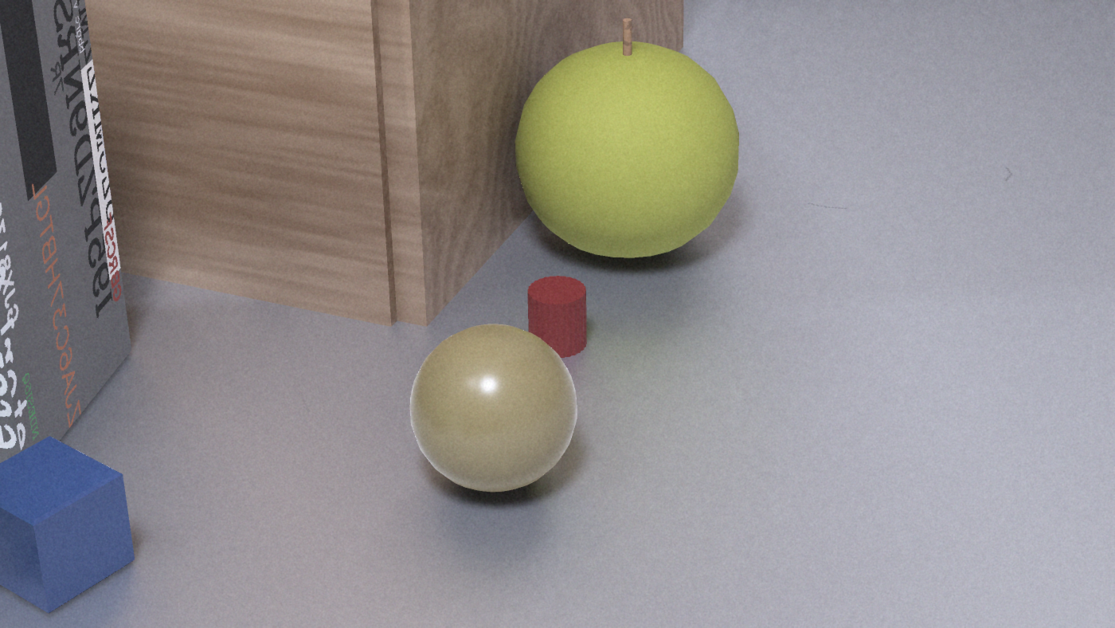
<question>Please work out how wide the ball seen at (493, 408) is.</question>
<answer>Close to 39 mm.</answer>
<question>Can you tell me which is farther away, the block seen at (60, 523) or the cap?</question>
<answer>The cap, by depth.</answer>
